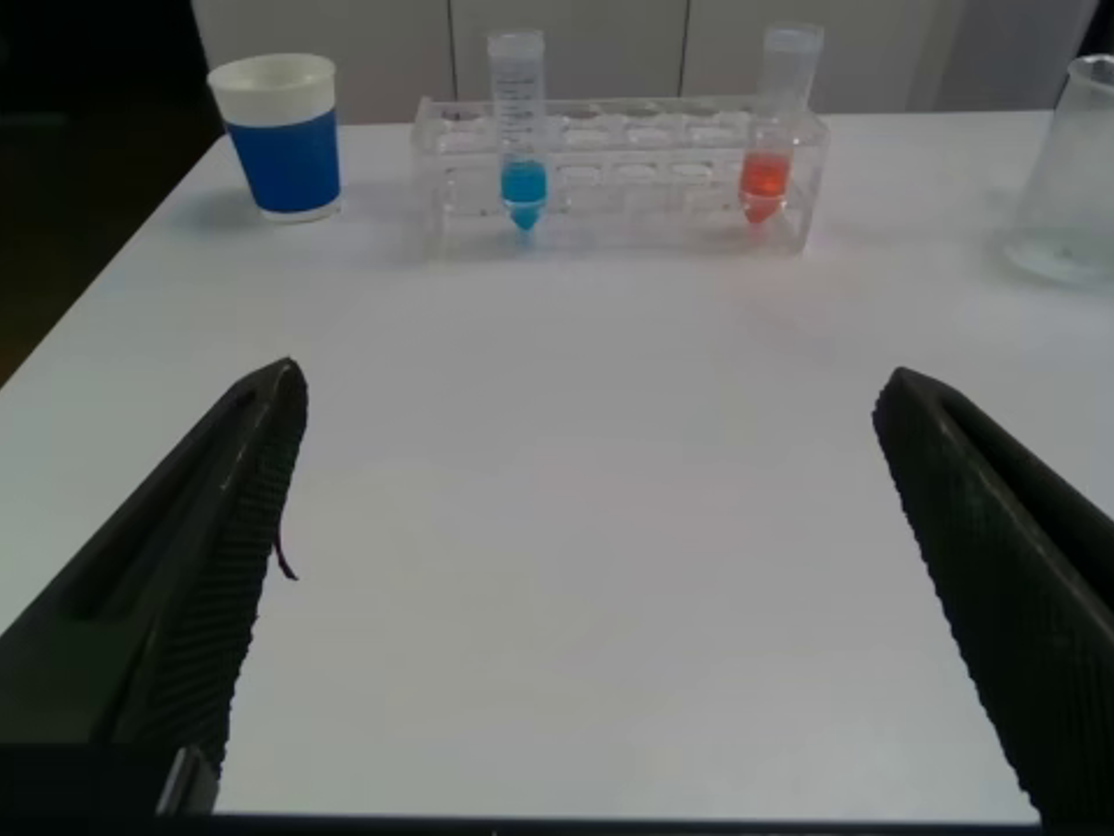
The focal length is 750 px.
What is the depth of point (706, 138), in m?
0.44
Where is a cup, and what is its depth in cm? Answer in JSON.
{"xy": [284, 114], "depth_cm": 45.6}
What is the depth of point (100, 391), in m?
0.37
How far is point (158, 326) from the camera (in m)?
0.41
